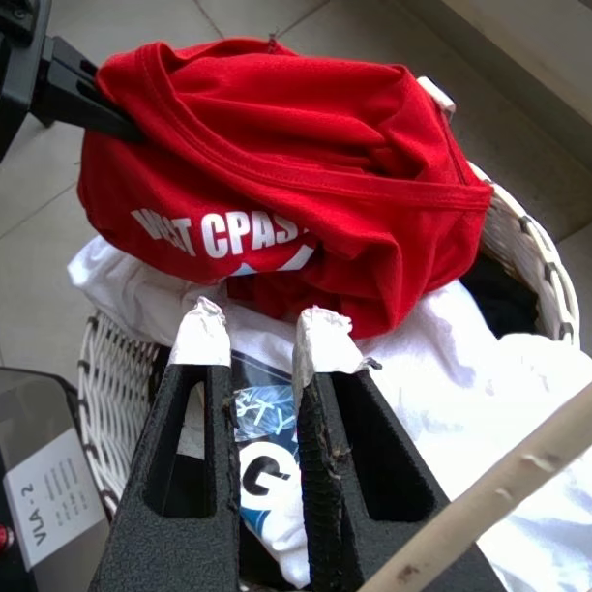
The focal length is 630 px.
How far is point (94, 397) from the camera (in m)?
0.52
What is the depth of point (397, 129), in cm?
35.7
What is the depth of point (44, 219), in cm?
119.1
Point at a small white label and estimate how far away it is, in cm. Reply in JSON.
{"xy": [48, 482], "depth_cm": 59.6}
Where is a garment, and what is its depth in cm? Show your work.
Pixel: (298, 158)
Edges: (85, 139), (482, 223)
Size in pixels = sqrt((482 - 85)^2 + (223 - 139)^2) = 406 px
Physical size ≈ 23.8 cm
Distance from the camera = focal length * physical size / size in pixels = 630 * 23.8 / 406 = 36.9 cm
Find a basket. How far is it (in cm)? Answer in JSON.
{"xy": [117, 364], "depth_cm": 54.9}
